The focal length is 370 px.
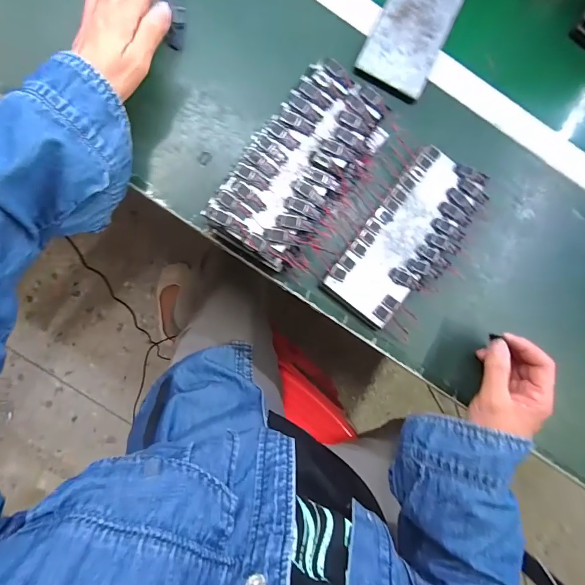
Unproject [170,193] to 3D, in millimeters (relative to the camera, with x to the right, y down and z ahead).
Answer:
(-133, -109, 388)

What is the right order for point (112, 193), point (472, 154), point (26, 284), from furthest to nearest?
1. point (26, 284)
2. point (472, 154)
3. point (112, 193)

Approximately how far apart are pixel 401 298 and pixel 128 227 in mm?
901

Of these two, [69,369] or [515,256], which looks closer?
[515,256]

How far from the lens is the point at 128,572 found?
188mm

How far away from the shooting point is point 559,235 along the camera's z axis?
51.6cm

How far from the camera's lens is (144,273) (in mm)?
1050

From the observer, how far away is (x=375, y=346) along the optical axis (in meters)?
0.42

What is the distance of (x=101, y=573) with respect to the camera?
18.4 cm

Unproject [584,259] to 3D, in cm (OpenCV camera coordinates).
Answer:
(36.6, -4.5, 49.3)

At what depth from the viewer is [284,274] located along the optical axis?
405mm

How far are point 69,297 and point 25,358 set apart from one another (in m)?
0.20

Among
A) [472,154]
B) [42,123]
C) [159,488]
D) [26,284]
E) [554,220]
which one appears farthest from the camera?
[26,284]

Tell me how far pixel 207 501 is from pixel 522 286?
1.804ft

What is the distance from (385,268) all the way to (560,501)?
1.26 meters

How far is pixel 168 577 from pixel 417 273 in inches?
13.35

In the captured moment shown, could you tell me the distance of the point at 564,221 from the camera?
0.51 metres

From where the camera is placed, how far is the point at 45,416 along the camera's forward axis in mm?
997

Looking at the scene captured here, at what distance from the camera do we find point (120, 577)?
186 millimetres

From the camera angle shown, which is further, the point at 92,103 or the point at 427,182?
the point at 427,182

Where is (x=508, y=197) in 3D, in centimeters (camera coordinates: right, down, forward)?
(31.8, -14.4, 56.6)

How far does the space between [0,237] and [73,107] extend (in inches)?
4.88

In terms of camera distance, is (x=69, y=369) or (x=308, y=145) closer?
(x=308, y=145)
